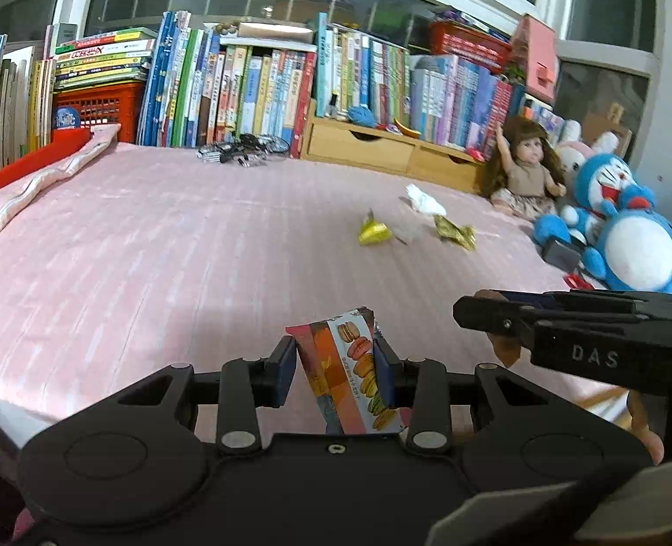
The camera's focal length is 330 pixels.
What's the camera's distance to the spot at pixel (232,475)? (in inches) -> 1.9
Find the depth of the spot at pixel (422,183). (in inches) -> 26.7
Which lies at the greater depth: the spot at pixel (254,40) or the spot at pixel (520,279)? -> spot at pixel (254,40)
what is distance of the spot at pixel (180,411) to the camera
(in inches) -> 2.7
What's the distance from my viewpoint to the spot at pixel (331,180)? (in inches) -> 21.7
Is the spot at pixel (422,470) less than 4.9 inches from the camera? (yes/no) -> Yes
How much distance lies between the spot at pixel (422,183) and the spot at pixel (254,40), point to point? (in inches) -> 18.6
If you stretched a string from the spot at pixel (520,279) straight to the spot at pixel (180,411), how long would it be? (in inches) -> 16.3
